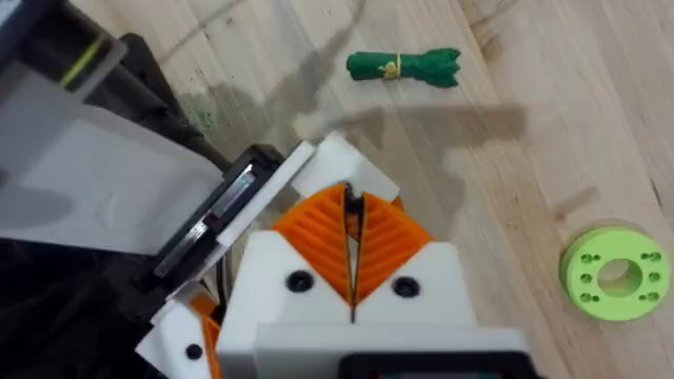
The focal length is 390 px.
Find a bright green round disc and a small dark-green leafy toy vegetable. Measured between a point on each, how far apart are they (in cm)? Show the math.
Bright green round disc: at (616, 273), depth ≈ 36.8 cm
Small dark-green leafy toy vegetable: at (405, 65), depth ≈ 34.3 cm
Gap across the image ≈ 28.1 cm
Depth gap = 36.8 − 34.3 = 2.5 cm
Total distance = √(gap across the image² + depth gap²) = √(28.1² + 2.5²) = 28.2 cm
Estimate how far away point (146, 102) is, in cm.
22.1
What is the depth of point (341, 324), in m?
0.115
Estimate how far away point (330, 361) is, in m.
0.105
